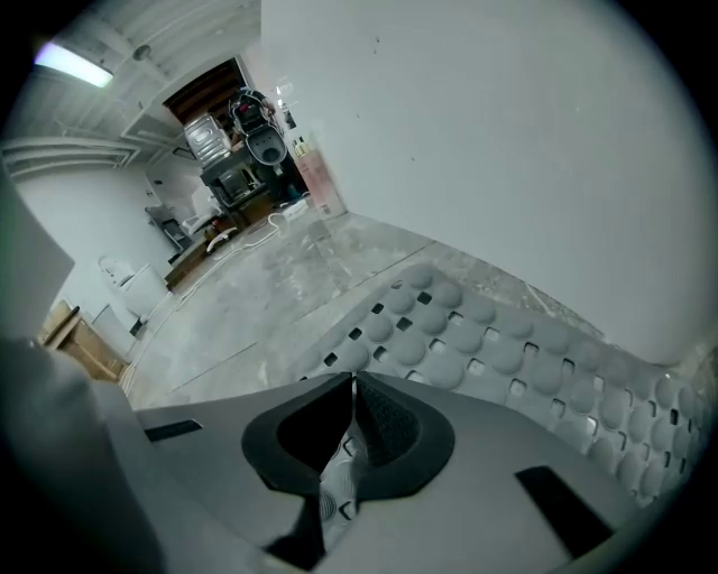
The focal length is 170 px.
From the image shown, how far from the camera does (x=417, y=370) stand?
0.103 meters

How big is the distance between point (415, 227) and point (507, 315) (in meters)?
0.180

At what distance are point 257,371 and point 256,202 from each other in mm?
2509

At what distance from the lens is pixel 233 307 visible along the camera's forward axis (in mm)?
295

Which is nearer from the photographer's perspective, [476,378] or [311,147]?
[476,378]

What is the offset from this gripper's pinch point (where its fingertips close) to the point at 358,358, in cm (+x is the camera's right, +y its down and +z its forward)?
(0.8, 0.1, 1.9)

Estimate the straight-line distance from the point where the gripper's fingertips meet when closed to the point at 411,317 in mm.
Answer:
66

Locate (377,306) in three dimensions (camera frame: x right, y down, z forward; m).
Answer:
(0.019, 0.017, 0.158)

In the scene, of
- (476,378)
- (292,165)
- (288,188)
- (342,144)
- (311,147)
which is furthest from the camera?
(288,188)

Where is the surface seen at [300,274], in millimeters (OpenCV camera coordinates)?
(-98, -25, 285)

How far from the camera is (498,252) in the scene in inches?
5.31

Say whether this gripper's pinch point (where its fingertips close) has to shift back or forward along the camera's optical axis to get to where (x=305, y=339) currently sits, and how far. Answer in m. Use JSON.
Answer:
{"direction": "forward", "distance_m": 0.063}

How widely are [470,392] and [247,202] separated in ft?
8.560

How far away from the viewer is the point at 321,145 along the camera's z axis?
0.344m

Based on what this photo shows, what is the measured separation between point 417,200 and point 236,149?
283.4 centimetres

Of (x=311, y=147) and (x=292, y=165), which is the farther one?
(x=292, y=165)

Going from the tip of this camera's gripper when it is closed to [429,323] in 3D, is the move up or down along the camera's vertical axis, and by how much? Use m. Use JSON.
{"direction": "up", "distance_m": 0.025}

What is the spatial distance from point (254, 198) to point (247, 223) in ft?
1.171

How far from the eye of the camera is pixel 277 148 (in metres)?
1.233

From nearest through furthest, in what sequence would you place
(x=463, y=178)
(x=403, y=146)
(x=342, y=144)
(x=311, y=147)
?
1. (x=463, y=178)
2. (x=403, y=146)
3. (x=342, y=144)
4. (x=311, y=147)

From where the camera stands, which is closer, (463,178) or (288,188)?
(463,178)

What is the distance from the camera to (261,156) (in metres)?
1.228

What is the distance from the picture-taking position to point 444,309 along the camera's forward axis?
129 mm

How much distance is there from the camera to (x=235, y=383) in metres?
0.153

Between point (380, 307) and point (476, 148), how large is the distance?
0.163m

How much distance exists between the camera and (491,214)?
0.404 ft

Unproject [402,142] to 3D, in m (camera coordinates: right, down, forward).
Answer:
(0.054, -0.173, 0.162)
